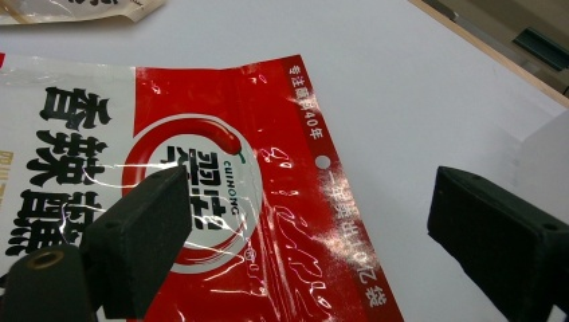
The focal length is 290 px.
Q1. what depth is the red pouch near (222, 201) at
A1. approximately 13 cm

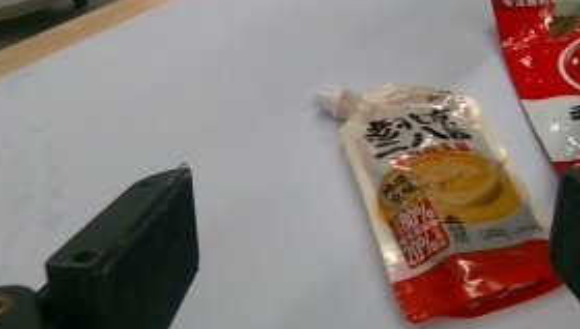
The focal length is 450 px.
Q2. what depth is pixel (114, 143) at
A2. approximately 31 cm

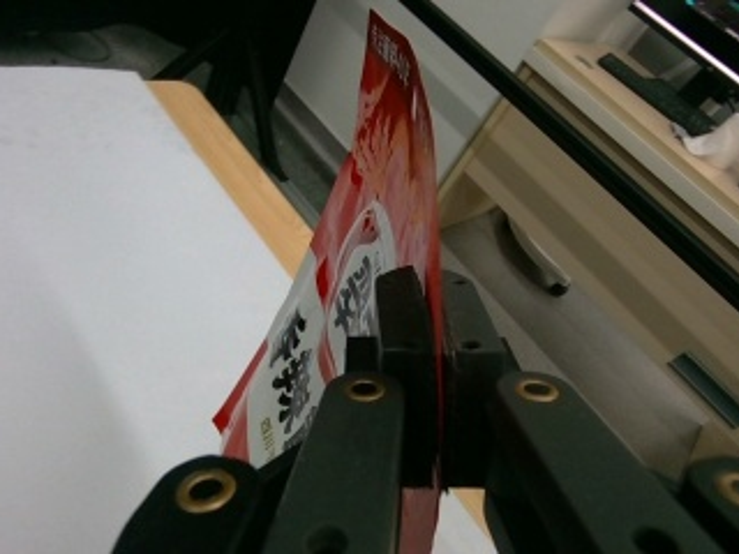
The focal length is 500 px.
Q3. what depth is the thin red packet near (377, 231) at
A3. approximately 14 cm

